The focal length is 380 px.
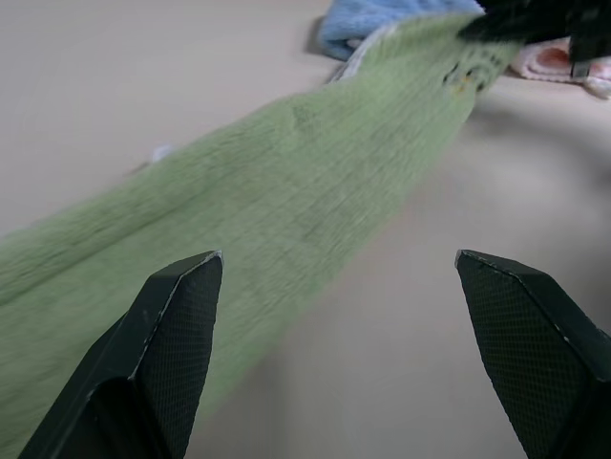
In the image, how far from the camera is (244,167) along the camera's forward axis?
0.185 metres

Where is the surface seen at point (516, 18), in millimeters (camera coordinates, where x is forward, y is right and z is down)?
(245, 139, -140)

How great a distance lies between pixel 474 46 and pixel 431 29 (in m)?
0.033

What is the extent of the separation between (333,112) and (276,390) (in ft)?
0.517

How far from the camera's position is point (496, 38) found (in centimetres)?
25.4

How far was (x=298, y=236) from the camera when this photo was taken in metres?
0.169

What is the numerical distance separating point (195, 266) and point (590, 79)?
1.525ft

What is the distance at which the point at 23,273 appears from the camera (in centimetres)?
13.2

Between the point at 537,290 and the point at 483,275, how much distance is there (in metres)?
0.018

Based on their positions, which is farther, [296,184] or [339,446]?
[296,184]

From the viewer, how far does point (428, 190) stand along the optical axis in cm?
21.1

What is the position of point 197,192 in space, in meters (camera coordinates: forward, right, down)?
(0.171, -0.049, -0.017)

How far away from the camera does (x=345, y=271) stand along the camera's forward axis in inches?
6.37

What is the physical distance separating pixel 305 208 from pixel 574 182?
18.7 centimetres

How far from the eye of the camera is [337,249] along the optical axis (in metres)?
0.170

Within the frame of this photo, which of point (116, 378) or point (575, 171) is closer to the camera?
point (116, 378)

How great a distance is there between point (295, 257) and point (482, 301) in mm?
86

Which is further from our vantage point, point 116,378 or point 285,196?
point 285,196

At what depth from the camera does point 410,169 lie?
21.5 cm

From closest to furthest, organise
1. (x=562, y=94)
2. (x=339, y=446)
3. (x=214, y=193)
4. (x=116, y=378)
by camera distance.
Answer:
(x=116, y=378) < (x=339, y=446) < (x=214, y=193) < (x=562, y=94)

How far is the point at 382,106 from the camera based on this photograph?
235 mm

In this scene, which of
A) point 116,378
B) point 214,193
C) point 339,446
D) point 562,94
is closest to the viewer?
point 116,378

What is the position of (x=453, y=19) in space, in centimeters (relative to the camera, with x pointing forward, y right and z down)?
(26.7, 10.6, -15.2)
